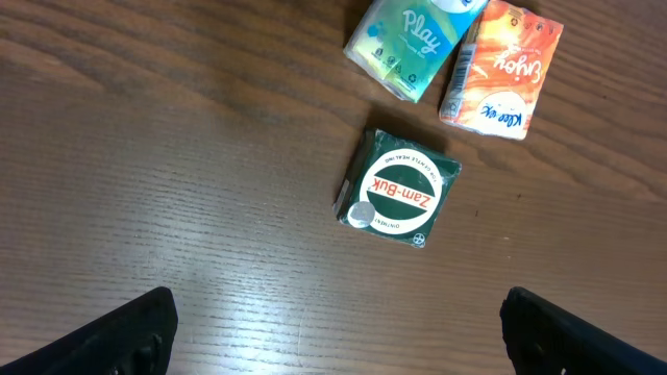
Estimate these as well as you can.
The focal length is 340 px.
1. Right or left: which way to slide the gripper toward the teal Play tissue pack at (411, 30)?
right
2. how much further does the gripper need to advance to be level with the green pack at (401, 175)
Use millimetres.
117 millimetres
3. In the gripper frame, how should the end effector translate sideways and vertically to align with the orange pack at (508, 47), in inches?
4.1 inches to the right, 2.3 inches up
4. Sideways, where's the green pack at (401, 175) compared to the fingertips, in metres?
0.040 metres to the right
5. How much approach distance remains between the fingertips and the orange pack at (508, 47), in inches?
5.8 inches
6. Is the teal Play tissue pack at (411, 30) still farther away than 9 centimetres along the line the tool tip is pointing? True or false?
true
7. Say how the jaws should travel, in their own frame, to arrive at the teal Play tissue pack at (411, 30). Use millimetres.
41 millimetres to the right, 69 millimetres up, 129 millimetres forward
